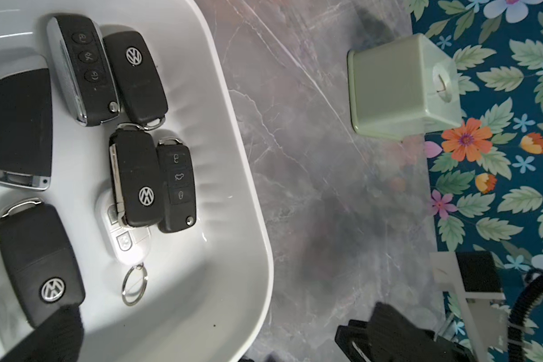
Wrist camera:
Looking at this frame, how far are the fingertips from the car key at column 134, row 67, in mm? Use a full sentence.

The Euclidean distance from the gripper fingertips to the car key at column 134, row 67 is 179 mm.

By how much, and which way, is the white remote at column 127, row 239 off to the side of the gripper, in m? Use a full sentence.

To line the gripper up with the white remote at column 127, row 239, it needs to move 0.073 m to the left.

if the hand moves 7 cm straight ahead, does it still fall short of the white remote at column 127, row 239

Yes.

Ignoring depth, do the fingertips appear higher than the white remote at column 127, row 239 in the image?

No.

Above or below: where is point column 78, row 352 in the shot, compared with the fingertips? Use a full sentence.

Point column 78, row 352 appears below the fingertips in the shot.

